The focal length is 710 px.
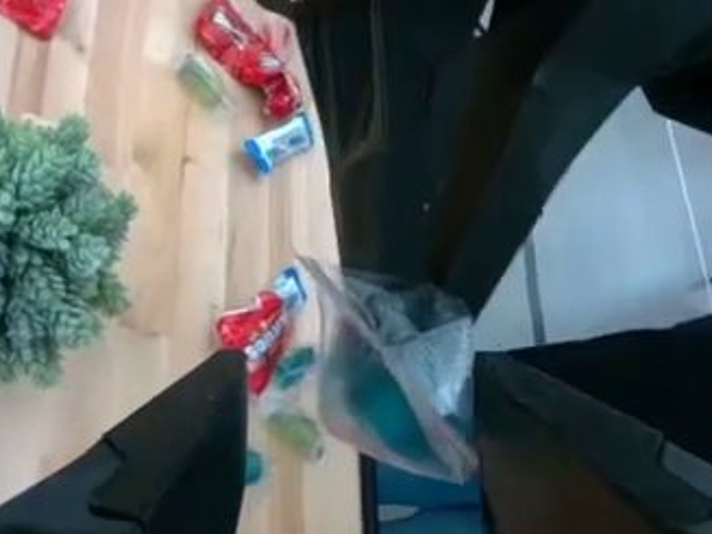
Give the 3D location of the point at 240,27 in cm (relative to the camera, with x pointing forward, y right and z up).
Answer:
(66.3, -11.1, 22.8)

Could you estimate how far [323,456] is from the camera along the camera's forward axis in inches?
22.75

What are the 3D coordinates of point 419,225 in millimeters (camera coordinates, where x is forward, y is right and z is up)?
(114, 10, 7)

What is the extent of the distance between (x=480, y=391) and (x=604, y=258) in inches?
122.24

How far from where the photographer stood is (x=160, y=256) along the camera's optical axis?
1.721 feet

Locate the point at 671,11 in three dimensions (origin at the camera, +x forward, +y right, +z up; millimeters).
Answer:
(112, 48, 39)

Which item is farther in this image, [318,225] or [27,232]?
[318,225]

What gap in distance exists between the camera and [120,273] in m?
0.496

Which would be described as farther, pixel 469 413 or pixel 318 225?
pixel 318 225

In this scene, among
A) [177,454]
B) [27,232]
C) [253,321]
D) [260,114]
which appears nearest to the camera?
[177,454]

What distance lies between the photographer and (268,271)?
0.599 m

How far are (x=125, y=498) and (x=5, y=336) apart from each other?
312 millimetres

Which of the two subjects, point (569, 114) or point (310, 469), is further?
point (310, 469)

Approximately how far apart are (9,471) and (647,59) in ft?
1.353

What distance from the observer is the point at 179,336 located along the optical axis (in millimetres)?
516

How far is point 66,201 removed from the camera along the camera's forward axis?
33.9 cm

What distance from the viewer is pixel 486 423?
0.330 ft

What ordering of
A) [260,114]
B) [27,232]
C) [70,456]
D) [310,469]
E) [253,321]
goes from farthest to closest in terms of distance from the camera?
[260,114], [310,469], [253,321], [70,456], [27,232]

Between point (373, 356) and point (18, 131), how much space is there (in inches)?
11.66

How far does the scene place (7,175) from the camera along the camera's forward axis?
12.74 inches

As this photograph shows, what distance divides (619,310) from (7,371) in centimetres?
293.4

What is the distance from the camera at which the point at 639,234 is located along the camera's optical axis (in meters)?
3.365

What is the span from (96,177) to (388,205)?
0.905 feet
